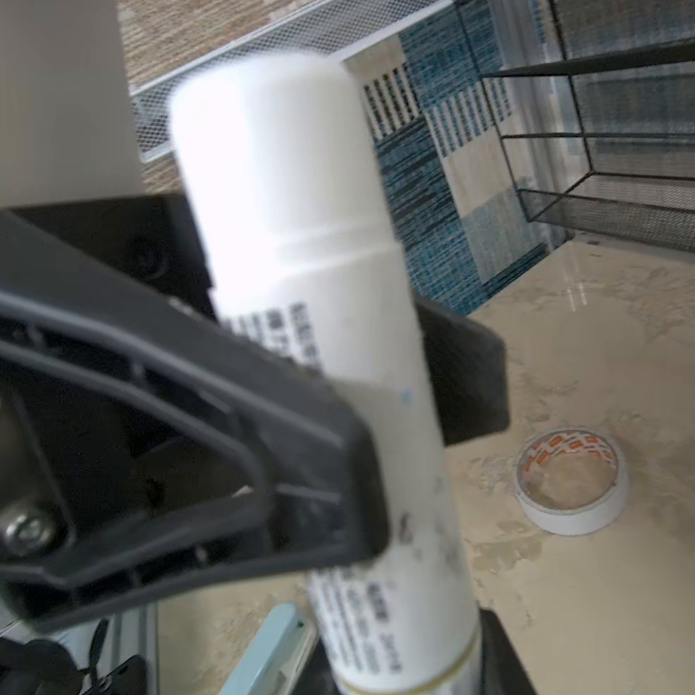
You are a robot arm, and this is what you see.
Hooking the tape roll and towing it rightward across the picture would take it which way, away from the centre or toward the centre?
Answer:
Away from the centre
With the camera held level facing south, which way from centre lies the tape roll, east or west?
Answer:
West
